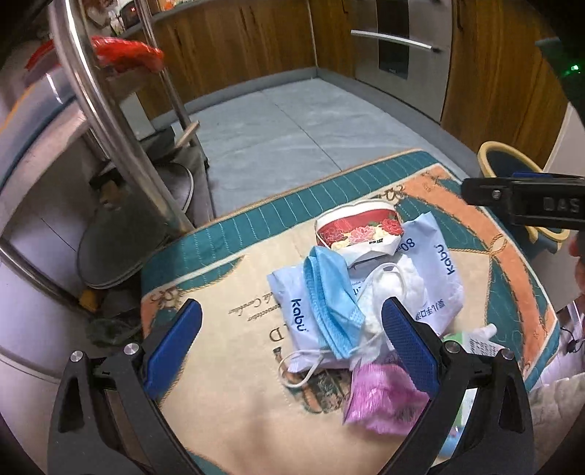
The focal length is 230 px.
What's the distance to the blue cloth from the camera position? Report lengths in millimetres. Roughly 155 mm from the viewpoint.
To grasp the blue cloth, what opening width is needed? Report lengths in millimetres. 34 mm or so.
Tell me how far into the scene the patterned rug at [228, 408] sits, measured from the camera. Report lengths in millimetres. Somewhere near 165 mm.
